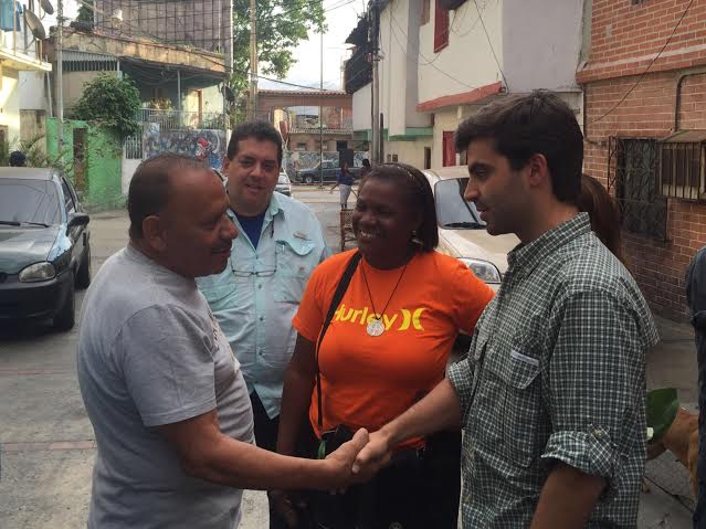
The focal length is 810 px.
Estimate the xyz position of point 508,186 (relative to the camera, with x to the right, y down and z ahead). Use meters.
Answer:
(0.34, -0.17, 1.76)

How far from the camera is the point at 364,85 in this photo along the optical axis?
2973 centimetres

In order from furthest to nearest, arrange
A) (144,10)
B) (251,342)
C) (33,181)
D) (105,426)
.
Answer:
(144,10), (33,181), (251,342), (105,426)

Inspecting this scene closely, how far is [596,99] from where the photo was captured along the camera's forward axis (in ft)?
33.5

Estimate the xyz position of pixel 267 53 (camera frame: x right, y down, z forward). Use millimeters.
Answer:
(-4967, -12320, 47000)

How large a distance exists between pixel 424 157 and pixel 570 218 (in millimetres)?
18453

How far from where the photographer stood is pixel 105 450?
2006mm

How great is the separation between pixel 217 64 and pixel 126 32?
6760mm

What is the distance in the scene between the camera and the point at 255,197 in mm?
3314

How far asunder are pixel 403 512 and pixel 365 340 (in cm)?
58

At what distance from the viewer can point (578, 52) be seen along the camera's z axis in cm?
1078

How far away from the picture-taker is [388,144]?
2580cm

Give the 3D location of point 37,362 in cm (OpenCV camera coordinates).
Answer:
(-291, 91, 742)

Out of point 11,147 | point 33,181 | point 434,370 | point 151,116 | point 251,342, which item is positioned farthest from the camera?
point 151,116

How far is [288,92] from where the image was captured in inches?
1833

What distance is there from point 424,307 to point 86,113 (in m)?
24.0

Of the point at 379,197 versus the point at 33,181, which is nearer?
the point at 379,197

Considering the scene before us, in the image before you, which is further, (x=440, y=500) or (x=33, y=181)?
(x=33, y=181)

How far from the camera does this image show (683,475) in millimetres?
4844

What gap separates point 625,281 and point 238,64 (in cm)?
4624

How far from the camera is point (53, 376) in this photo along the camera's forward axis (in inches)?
275

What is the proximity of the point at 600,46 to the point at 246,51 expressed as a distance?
38.1 meters

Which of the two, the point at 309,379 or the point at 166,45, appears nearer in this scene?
the point at 309,379
